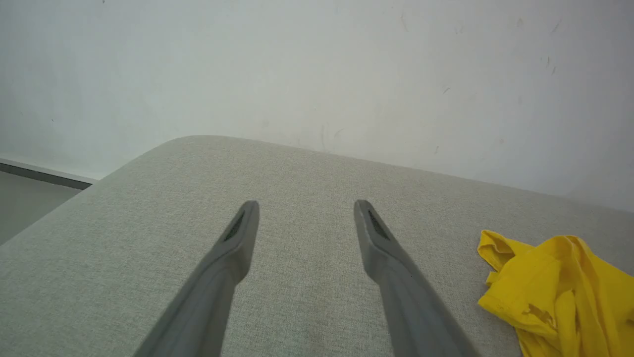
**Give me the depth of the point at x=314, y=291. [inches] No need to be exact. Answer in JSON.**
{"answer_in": 8}

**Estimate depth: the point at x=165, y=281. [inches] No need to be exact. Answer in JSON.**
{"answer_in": 8}

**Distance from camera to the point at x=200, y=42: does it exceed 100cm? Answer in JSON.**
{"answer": false}

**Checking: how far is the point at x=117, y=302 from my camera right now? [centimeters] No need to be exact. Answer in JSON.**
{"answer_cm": 18}

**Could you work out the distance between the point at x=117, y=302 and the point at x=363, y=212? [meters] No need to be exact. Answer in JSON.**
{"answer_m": 0.21}

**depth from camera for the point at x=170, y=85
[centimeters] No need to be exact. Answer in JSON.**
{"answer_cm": 61}

